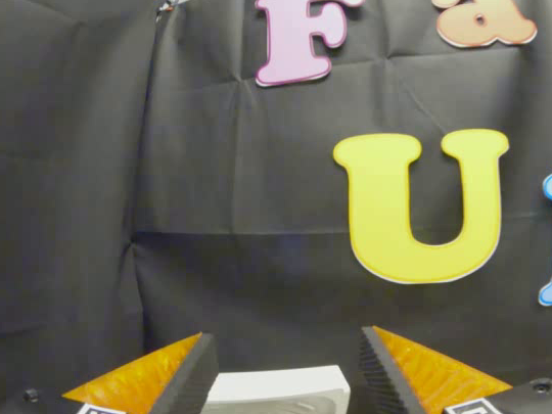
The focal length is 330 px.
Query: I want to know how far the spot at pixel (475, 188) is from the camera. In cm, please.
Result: 55.3
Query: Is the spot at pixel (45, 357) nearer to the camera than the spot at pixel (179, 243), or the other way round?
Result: spot at pixel (45, 357)
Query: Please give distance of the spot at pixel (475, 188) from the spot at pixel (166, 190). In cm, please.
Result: 71.0
